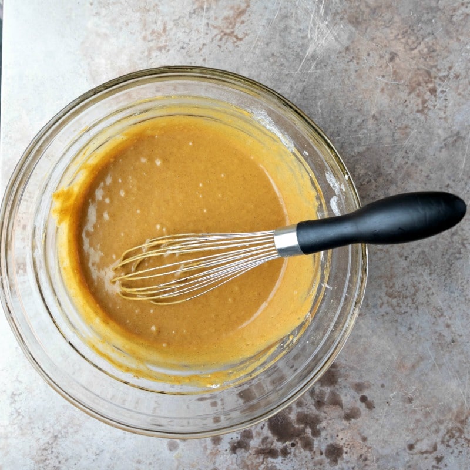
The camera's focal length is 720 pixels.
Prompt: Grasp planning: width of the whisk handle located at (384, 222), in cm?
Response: 2.9 centimetres, roughly.

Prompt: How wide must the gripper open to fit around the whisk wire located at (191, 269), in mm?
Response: I'd estimate 51 millimetres.

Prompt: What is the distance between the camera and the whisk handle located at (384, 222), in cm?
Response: Roughly 47.0 centimetres.

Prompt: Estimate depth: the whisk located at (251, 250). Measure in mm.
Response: Roughly 574 millimetres.

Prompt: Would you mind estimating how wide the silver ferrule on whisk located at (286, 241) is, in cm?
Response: I'd put it at 2.1 centimetres.

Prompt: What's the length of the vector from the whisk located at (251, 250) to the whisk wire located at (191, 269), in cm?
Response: roughly 5.1 centimetres

